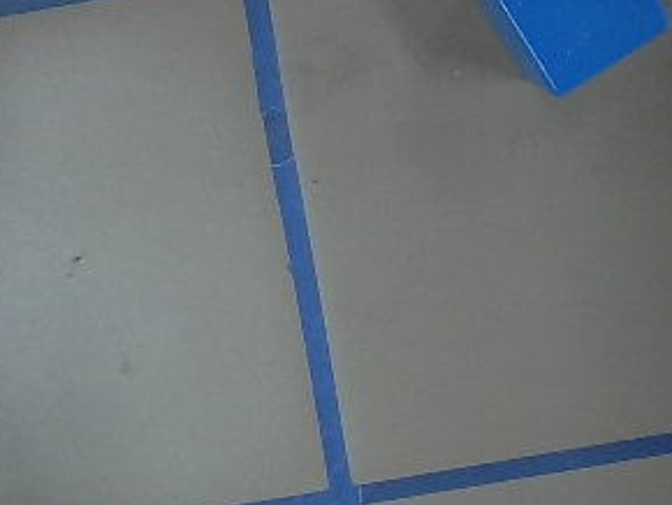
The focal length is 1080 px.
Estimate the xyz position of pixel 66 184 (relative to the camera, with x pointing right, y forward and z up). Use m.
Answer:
(-0.113, 0.447, 0.029)

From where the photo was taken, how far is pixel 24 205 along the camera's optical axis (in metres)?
0.449

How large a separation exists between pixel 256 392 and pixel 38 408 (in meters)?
0.096

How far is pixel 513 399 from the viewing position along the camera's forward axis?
48.1 centimetres

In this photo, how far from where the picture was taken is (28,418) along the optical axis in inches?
18.65

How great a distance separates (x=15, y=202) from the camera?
0.448m

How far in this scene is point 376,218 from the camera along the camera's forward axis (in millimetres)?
457

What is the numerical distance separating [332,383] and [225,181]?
0.101 m

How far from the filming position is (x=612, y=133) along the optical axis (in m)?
0.451

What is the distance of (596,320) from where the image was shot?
18.62 inches

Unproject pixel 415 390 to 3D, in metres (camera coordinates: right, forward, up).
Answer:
(0.035, 0.478, -0.060)

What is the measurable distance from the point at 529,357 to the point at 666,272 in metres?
0.069

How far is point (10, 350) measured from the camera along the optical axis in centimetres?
46.5

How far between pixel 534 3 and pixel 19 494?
1.004 ft

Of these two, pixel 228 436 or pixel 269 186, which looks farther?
pixel 228 436

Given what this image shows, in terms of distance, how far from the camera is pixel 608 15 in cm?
38.8

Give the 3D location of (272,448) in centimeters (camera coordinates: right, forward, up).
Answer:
(-2.8, 48.2, -8.7)

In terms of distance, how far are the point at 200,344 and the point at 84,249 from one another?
64mm

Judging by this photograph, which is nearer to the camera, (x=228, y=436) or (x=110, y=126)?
(x=110, y=126)

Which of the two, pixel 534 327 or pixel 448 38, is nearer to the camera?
pixel 448 38

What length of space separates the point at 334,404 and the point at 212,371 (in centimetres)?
5.6
